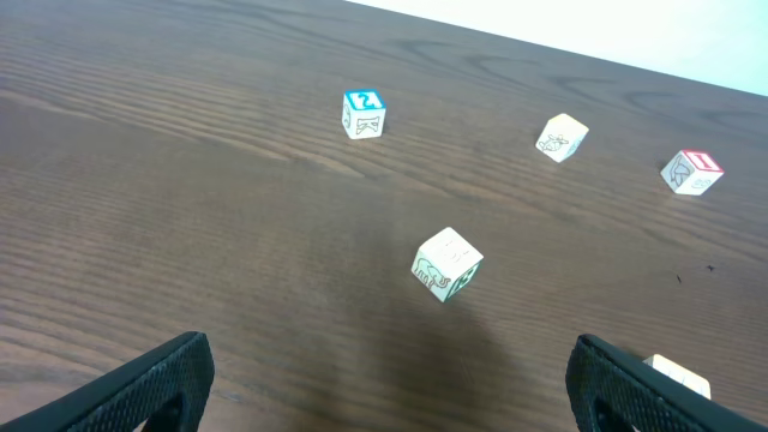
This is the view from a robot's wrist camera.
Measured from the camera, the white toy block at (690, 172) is 0.35 metres away.
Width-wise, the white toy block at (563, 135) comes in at 0.04 metres.
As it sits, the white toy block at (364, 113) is 0.03 metres tall.
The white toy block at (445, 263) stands 0.03 metres high.
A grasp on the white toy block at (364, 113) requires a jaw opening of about 0.04 metres.
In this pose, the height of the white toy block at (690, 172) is 0.03 metres.
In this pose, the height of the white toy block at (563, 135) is 0.03 metres.
